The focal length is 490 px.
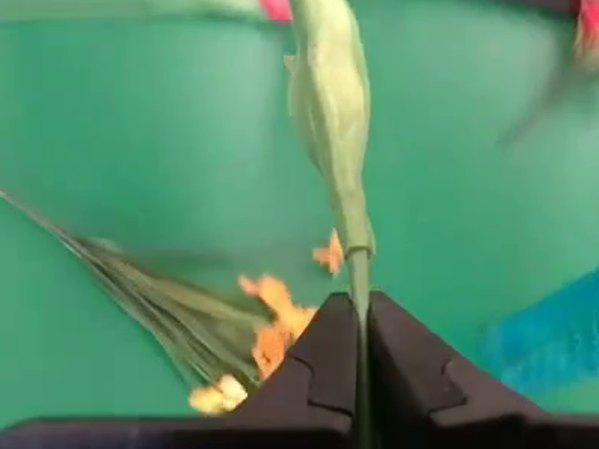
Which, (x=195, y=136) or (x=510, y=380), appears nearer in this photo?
(x=510, y=380)

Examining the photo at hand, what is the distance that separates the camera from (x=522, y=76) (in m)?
0.556

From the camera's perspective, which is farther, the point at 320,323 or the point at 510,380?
the point at 510,380

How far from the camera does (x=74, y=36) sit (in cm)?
40.4

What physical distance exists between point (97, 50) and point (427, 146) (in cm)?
29.6

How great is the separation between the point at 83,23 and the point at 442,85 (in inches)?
13.47

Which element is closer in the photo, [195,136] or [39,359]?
[39,359]

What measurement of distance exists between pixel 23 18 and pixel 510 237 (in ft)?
1.463

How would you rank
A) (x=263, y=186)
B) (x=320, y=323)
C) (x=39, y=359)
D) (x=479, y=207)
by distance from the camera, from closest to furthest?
(x=320, y=323), (x=39, y=359), (x=263, y=186), (x=479, y=207)

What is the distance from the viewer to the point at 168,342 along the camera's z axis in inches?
11.50

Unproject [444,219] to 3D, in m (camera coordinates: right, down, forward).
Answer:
(0.123, -0.004, 0.413)

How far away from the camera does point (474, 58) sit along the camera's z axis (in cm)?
54.6

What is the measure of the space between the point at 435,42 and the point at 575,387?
1.228ft

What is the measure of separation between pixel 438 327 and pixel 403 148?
16.8 centimetres

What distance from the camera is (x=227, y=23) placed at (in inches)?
18.20

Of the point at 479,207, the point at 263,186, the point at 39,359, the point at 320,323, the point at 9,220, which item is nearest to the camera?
the point at 320,323

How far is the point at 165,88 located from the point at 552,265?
1.187ft

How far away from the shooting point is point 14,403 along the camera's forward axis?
26.0 cm

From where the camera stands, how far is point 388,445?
3.17 inches

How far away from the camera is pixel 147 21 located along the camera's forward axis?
435 mm

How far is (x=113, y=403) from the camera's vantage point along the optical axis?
273 mm

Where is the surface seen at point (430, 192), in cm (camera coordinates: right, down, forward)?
(11.4, -2.8, 42.4)

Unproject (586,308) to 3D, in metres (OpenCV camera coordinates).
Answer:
(0.166, 0.049, 0.278)
